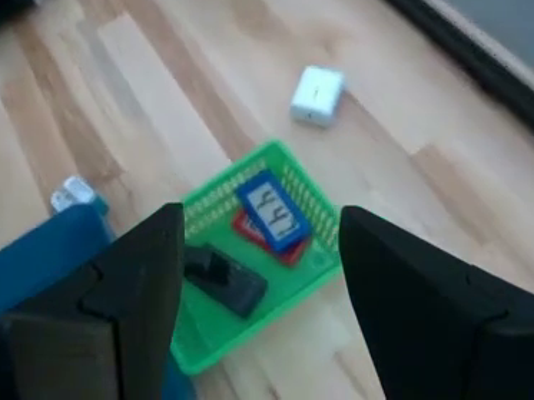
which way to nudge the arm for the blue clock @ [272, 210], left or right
right
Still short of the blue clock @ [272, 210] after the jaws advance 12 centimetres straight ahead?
yes
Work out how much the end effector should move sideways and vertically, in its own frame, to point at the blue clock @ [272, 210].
3.1 centimetres to the right, 12.6 centimetres down
